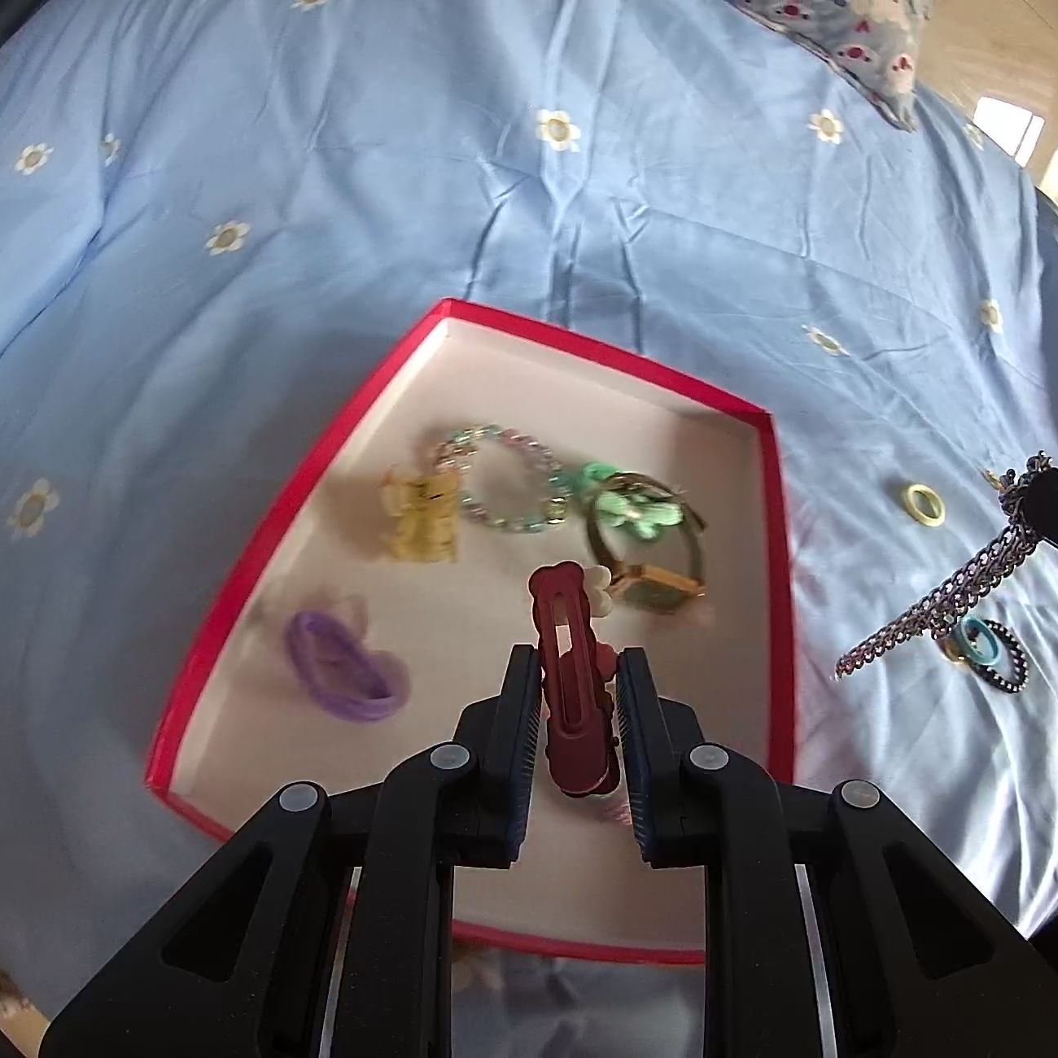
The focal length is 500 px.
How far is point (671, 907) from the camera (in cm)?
14.3
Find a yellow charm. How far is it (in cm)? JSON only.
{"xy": [421, 504], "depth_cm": 18.7}
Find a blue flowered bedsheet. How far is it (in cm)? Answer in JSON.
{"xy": [895, 343], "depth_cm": 45.0}
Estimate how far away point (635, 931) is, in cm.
13.5
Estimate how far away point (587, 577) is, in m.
0.135
